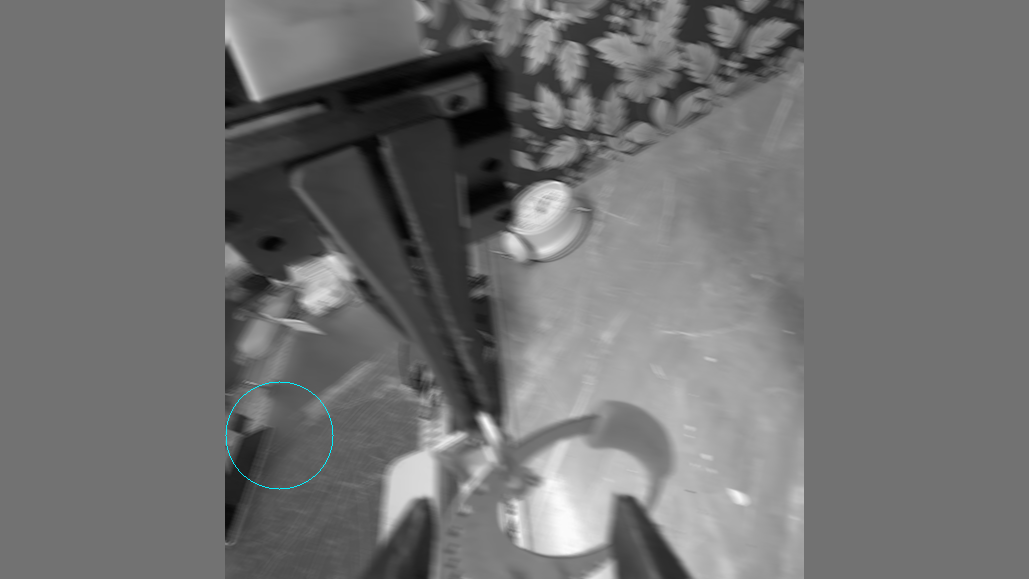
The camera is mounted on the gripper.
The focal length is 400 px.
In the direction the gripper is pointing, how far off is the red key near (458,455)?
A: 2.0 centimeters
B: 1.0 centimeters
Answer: A
